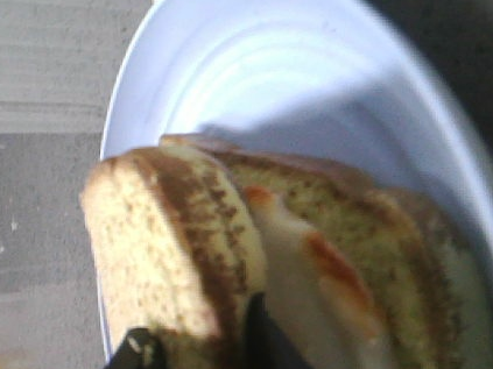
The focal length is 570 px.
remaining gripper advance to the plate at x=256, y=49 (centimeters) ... 9.7
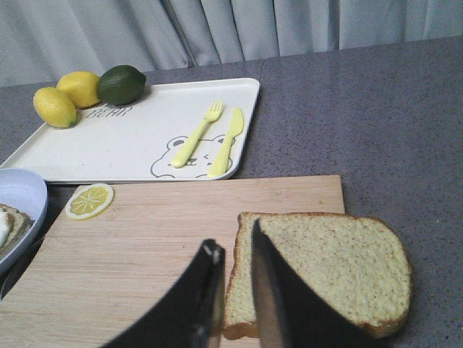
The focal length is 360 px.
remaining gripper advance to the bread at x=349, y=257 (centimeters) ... 15.3
